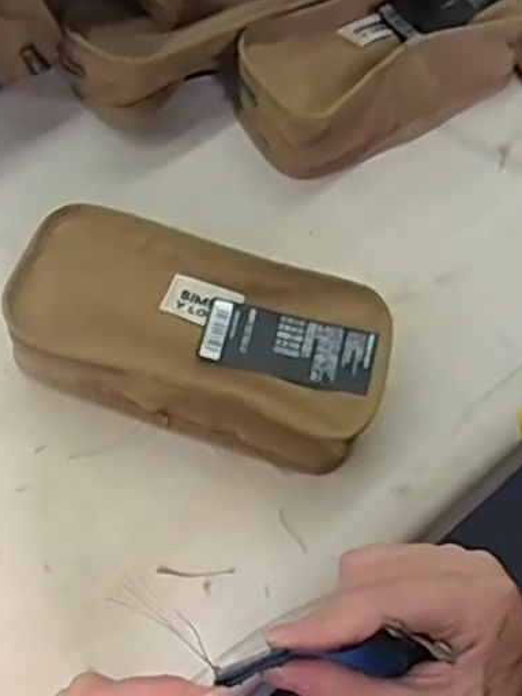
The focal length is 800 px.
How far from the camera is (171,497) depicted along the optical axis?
15.80 inches

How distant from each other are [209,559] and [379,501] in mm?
91

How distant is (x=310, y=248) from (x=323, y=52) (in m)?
0.12

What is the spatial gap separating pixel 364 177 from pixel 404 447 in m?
0.18

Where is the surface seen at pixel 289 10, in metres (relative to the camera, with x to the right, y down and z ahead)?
(0.015, -0.202, 0.492)

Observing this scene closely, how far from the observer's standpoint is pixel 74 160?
496mm

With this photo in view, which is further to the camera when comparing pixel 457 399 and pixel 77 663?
pixel 457 399

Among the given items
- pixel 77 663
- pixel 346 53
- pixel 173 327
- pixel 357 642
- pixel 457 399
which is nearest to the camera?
pixel 357 642

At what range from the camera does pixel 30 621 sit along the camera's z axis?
0.37 meters

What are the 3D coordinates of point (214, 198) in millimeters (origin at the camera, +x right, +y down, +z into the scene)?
(-30, -93, 501)

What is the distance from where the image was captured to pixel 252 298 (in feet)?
1.37

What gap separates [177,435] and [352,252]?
0.513 ft

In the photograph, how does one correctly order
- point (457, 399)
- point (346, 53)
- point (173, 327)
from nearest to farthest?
point (173, 327) → point (457, 399) → point (346, 53)

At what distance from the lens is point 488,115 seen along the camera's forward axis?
54.3cm

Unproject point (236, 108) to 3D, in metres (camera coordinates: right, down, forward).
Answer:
(-0.018, -0.153, 0.519)

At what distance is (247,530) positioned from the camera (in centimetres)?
39.9

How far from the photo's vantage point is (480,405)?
444mm

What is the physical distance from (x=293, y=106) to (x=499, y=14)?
0.15 meters

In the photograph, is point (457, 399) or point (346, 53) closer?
point (457, 399)

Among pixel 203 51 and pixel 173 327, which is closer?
pixel 173 327

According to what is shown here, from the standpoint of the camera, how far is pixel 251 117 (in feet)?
1.66

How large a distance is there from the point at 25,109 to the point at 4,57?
0.119 ft

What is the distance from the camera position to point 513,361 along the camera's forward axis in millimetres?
461
